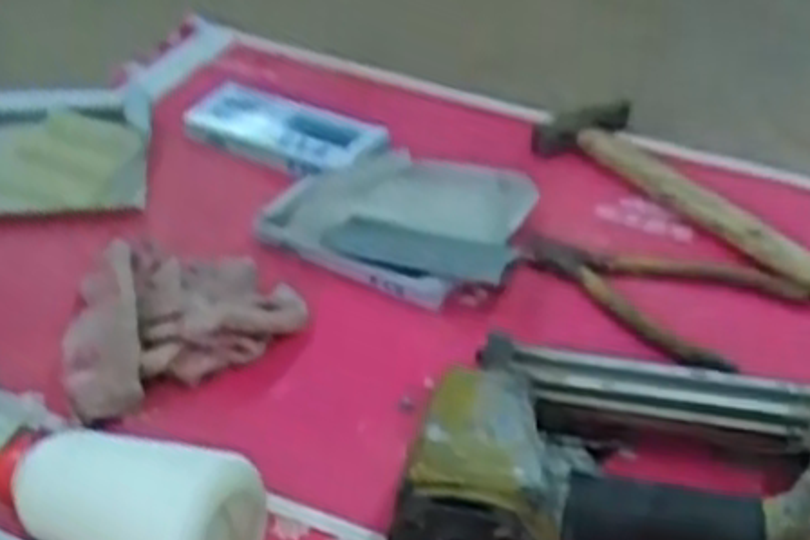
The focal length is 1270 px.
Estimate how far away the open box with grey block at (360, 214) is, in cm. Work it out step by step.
Edge pixels: (276, 198), (500, 282)
Actual span ≈ 14.0 cm
Span in pixels = √((500 − 276)² + (282 − 198)²) = 239 px
Depth = focal length × actual span / span in pixels = 1270 × 14.0 / 239 = 74.4 cm
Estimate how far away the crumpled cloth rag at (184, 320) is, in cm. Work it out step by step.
Edge pixels: (68, 400), (303, 298)
Actual span ≈ 13.4 cm
Span in pixels = √((303 − 68)² + (400 − 298)²) = 256 px
Depth = focal length × actual span / span in pixels = 1270 × 13.4 / 256 = 66.5 cm
